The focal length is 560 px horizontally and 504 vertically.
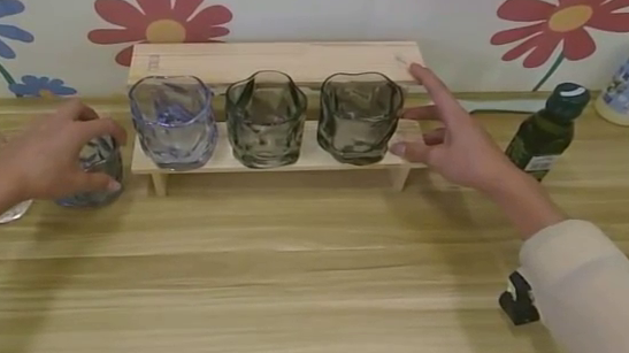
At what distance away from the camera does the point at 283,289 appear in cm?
52.3

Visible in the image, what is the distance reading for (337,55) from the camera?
0.59m

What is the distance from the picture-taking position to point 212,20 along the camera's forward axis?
582 millimetres

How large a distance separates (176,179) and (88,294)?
15.9 cm

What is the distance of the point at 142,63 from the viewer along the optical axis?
0.55 metres

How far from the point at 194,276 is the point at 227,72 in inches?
8.73

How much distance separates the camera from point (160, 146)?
511 millimetres

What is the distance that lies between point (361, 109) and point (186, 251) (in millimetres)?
235

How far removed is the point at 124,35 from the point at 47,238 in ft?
0.79

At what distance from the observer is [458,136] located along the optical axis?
52.1cm

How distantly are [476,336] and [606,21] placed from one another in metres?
0.39

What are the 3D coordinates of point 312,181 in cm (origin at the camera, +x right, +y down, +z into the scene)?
(-0.3, 0.5, 60.2)

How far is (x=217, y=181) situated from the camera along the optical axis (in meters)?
0.60

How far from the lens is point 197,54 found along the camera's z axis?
562 mm

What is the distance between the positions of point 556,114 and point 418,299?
0.23 metres

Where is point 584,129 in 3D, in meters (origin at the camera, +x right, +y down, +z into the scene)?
(0.322, -0.062, 0.703)

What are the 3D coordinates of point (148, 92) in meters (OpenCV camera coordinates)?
(-0.159, -0.089, 0.528)

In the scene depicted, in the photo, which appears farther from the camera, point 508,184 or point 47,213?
point 47,213

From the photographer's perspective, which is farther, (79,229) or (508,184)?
(79,229)

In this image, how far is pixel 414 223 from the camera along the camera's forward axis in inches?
23.03
